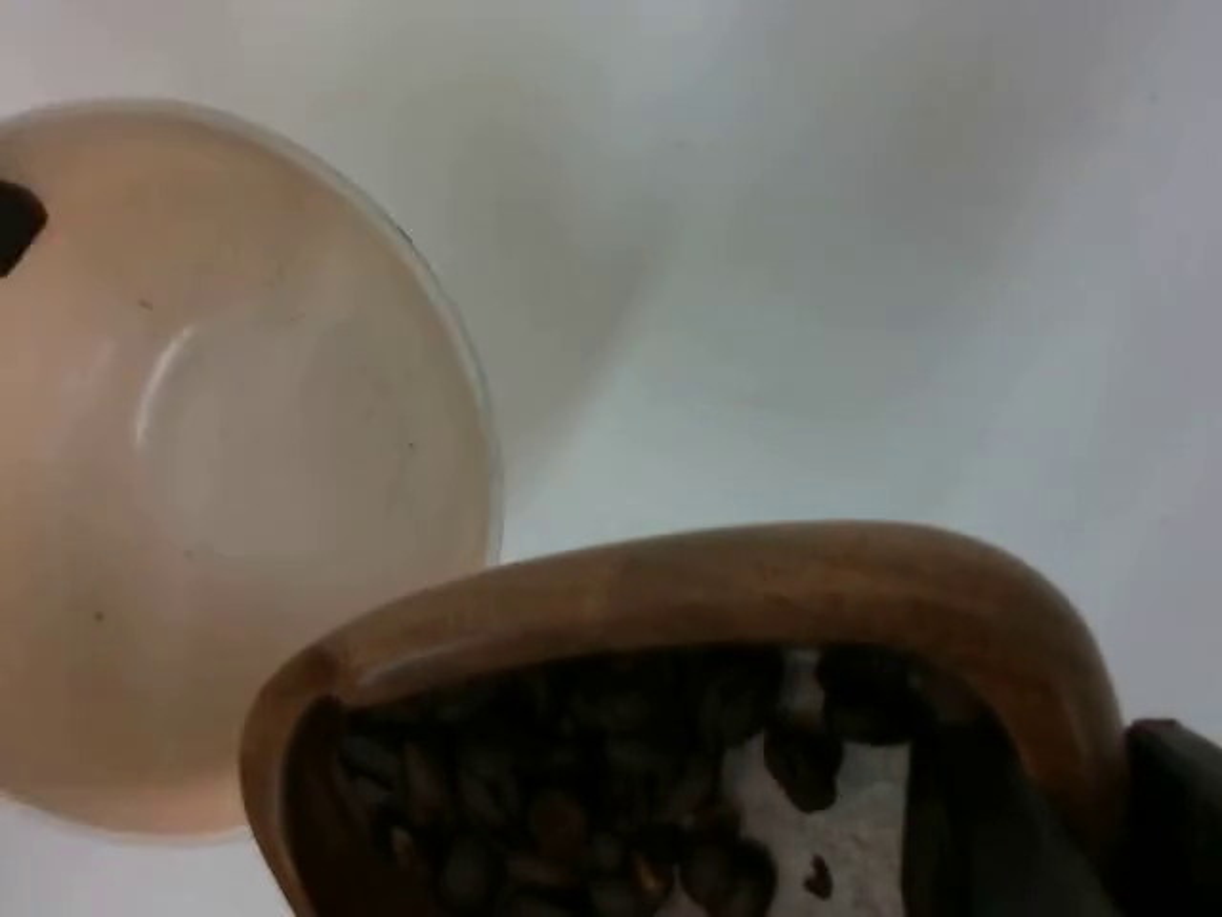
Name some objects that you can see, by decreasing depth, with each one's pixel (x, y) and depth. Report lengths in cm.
- dark coffee bean: [655, 879], 14.9 cm
- dark coffee bean: [527, 870], 14.9 cm
- dark coffee bean: [556, 820], 14.9 cm
- dark coffee bean: [606, 851], 14.8 cm
- dark coffee bean: [707, 874], 14.8 cm
- dark coffee bean: [493, 807], 14.8 cm
- dark coffee bean: [695, 784], 14.7 cm
- dark coffee bean: [428, 797], 14.7 cm
- dark coffee bean: [359, 755], 14.5 cm
- dark coffee bean: [804, 761], 14.4 cm

